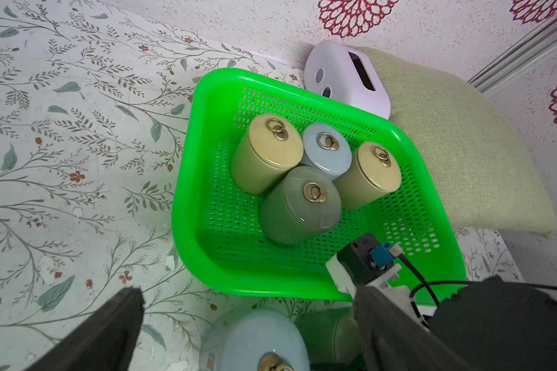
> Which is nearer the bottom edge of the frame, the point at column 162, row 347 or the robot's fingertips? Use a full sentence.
The point at column 162, row 347 is nearer the bottom of the frame than the robot's fingertips.
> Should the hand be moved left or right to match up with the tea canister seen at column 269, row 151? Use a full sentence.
To line up with the tea canister seen at column 269, row 151, the gripper must shift right.
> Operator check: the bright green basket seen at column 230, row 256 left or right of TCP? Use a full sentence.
Relative to my fingers, the bright green basket is on my left.
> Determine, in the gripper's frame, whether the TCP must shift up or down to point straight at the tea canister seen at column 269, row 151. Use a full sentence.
In the gripper's frame, pointing straight at the tea canister seen at column 269, row 151 requires the gripper to move down.
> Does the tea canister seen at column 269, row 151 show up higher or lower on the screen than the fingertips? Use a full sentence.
In the picture, the tea canister seen at column 269, row 151 appears higher than the fingertips.
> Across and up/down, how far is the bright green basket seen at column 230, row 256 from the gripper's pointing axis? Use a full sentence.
The in-plane displacement from the gripper axis to the bright green basket seen at column 230, row 256 amounts to 3.1 cm left and 14.1 cm down.
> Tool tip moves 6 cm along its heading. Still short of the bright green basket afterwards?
yes
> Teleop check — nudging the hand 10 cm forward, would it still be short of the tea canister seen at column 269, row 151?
yes
